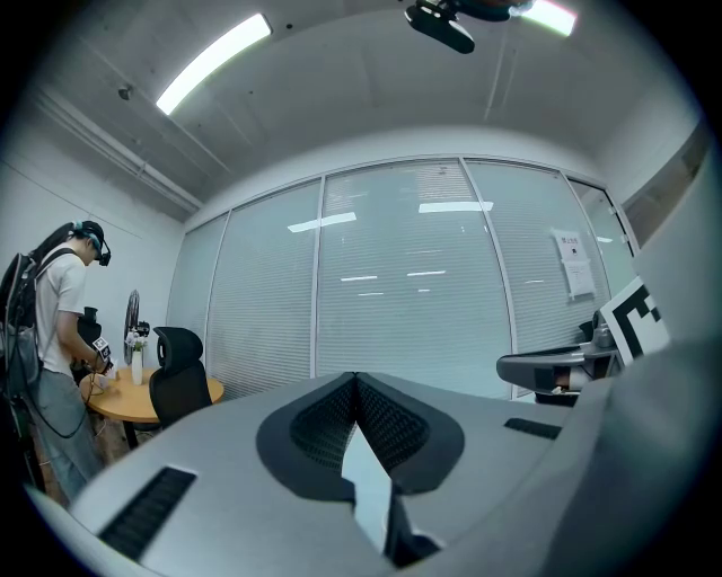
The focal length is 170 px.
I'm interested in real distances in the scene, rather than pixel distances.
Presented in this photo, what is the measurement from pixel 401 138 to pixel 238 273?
187.9cm

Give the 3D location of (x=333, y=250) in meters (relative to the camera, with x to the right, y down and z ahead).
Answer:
(-0.170, -0.247, 1.093)

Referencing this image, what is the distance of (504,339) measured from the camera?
738 mm

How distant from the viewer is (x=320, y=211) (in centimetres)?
119.8

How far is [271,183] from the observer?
1453 mm

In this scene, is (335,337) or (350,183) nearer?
(335,337)

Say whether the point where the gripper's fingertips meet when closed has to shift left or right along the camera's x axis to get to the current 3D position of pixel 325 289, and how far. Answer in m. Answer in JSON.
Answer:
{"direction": "left", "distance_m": 0.217}

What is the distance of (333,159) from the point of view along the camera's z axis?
4.365 feet

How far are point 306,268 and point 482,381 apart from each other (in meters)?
1.23

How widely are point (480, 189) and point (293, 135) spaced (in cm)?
218.5

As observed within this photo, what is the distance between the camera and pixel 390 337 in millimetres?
885

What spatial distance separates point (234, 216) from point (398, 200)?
5.450 feet

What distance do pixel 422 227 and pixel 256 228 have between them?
136.0 centimetres

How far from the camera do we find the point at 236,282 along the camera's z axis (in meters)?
1.25

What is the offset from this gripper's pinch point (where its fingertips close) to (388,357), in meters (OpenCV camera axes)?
(0.146, 0.314, 0.750)

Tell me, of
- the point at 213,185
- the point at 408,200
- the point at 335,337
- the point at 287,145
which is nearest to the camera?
the point at 335,337

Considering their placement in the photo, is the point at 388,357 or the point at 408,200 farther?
the point at 408,200

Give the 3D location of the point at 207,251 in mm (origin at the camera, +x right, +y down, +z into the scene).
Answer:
(-1673, -403, 1490)

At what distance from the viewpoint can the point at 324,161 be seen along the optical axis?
1351 mm

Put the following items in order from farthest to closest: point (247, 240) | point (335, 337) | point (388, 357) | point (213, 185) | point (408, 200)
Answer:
point (213, 185) → point (247, 240) → point (408, 200) → point (335, 337) → point (388, 357)

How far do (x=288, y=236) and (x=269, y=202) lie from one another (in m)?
0.54

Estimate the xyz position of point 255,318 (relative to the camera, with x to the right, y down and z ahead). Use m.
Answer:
(-0.745, 0.215, 1.109)

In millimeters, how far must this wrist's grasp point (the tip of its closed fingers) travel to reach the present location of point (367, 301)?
852

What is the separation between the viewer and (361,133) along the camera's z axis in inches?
53.90

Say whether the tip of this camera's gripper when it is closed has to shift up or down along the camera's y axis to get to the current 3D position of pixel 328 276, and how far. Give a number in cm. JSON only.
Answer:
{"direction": "up", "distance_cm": 12.7}

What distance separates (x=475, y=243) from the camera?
2.952ft

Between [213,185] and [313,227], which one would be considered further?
[213,185]
